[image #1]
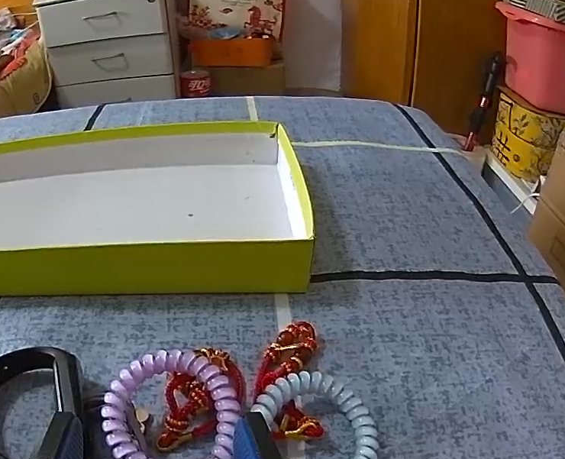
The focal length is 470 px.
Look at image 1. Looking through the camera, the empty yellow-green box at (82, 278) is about 9 in away.
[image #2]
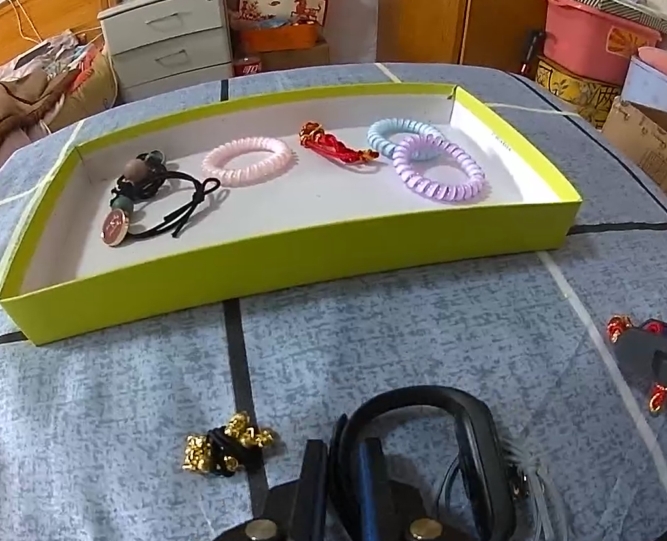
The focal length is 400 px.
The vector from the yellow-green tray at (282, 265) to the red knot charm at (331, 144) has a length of 4 in.
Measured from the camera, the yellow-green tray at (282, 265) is 6 in away.
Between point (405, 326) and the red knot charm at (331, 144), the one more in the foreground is point (405, 326).
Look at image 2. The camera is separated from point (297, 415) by 5 in.
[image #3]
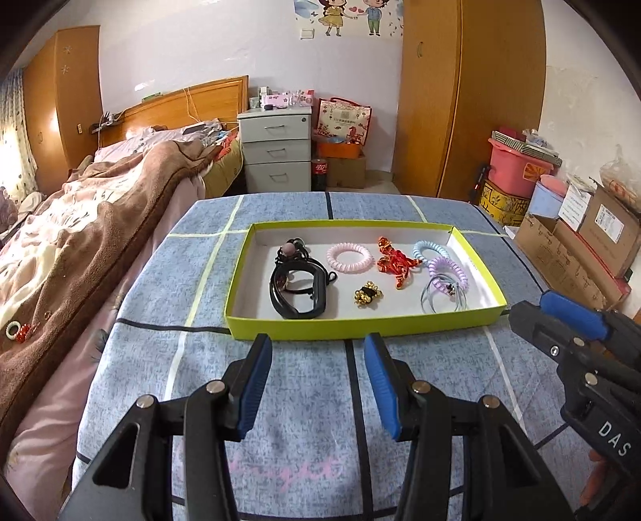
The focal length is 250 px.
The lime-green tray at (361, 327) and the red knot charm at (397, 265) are 4 in apart.
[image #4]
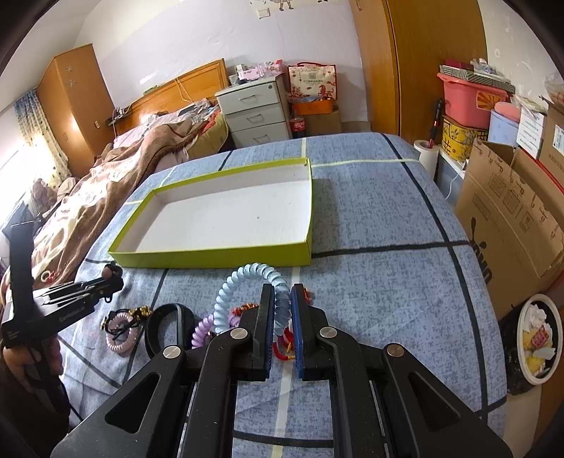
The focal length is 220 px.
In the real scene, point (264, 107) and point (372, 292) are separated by 52 in, point to point.
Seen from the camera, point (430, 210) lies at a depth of 8 in.
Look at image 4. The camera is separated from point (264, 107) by 46 in.
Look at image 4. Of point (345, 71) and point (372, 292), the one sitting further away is point (345, 71).
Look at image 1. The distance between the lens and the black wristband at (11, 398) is 7 in.
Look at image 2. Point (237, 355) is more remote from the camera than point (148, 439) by 1 in.
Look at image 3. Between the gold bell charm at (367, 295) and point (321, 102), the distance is 61 in.
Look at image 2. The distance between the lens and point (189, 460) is 5 in.
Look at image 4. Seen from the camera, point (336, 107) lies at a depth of 56 in.
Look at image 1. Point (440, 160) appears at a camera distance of 15 in.
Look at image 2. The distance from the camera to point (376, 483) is 3 in.
